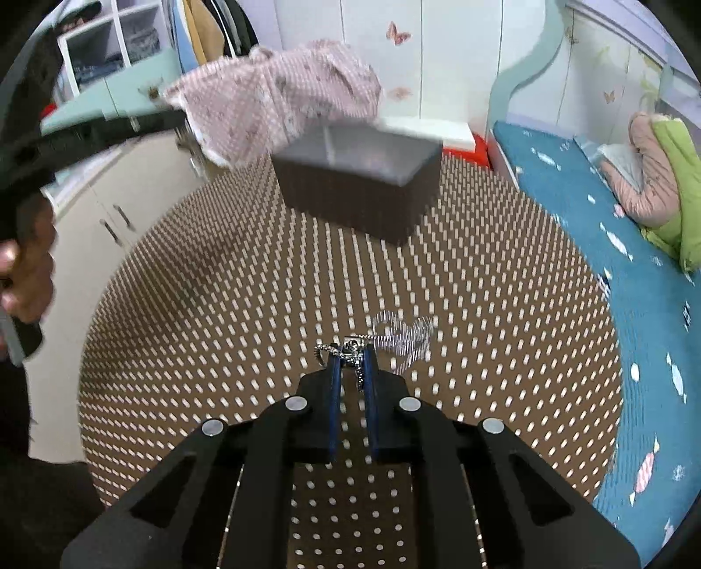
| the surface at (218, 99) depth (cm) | 67.2 |
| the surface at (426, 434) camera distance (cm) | 6.1 |
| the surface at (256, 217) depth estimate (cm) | 28.2 |
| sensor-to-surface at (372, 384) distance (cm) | 9.1 |
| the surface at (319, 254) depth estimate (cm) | 23.7 |
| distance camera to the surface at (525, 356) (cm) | 16.1 |
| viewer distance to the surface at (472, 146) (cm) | 102.9 |
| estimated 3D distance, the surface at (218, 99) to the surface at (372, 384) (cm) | 99.2 |
